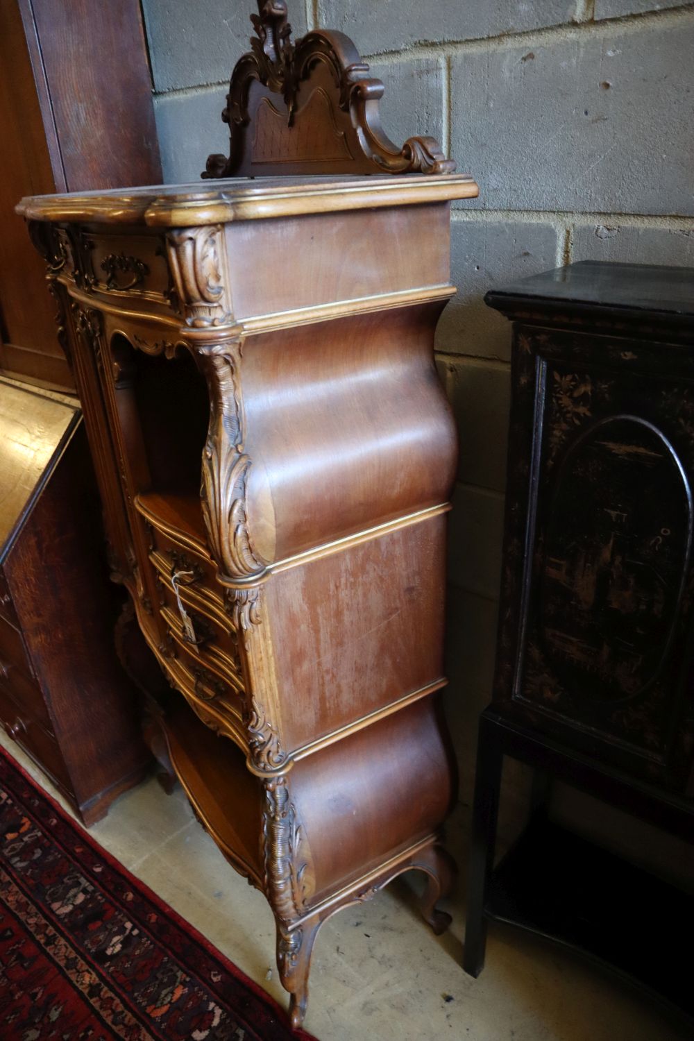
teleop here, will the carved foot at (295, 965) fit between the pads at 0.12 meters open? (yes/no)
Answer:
yes
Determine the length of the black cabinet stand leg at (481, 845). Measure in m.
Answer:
about 0.39 meters
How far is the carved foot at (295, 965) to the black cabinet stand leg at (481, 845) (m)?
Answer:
about 0.34 meters
